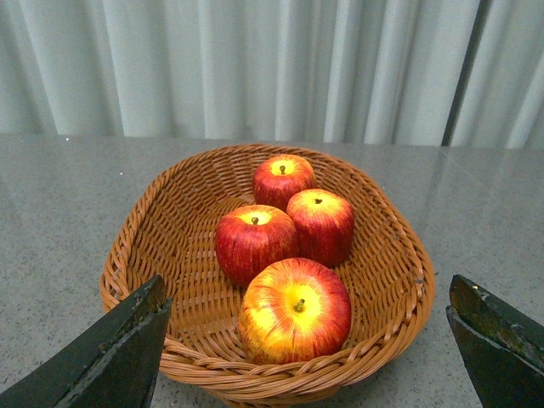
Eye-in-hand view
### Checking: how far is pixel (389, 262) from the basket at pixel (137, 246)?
205 millimetres.

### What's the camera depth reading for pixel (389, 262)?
278 millimetres.

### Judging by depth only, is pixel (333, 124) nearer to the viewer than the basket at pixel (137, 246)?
No.

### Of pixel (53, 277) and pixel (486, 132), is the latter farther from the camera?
Yes.

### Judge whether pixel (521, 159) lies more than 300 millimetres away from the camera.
Yes.

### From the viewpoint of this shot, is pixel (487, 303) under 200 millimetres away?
Yes.

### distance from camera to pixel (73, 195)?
459 millimetres.

